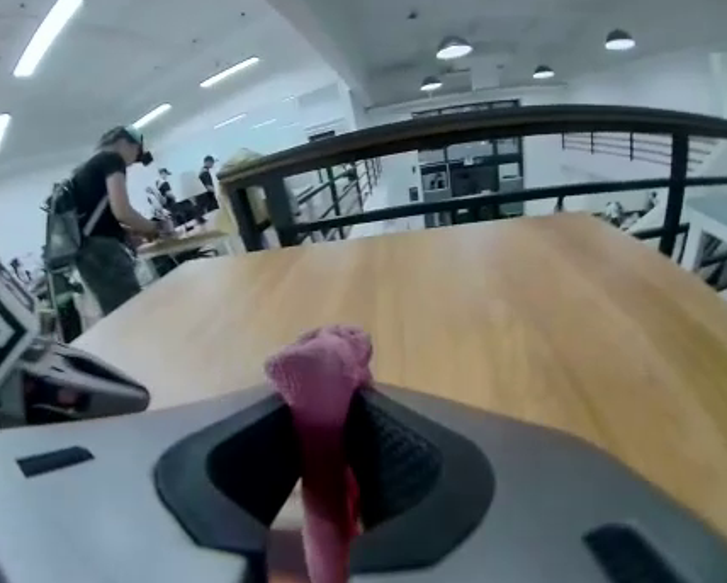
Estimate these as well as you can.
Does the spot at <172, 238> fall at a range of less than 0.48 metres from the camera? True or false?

false

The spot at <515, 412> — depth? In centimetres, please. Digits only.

20.2

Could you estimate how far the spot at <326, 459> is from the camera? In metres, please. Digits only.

0.097

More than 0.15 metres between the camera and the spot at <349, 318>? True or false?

true

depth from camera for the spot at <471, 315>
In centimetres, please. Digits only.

32.2

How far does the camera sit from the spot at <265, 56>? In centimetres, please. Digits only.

331.3

